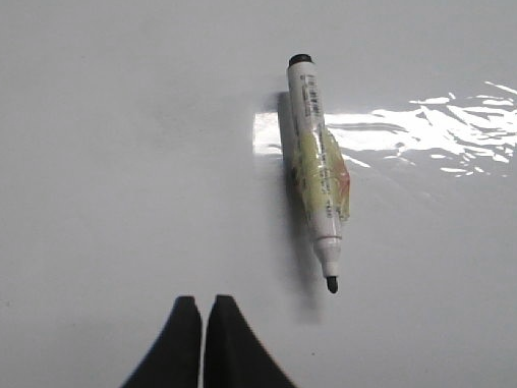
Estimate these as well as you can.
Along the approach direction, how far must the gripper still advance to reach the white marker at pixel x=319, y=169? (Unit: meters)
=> 0.142
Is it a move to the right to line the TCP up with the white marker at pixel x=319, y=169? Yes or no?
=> Yes
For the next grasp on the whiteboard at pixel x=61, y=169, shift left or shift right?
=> left
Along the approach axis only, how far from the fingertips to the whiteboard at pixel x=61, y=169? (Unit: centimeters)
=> 16.9
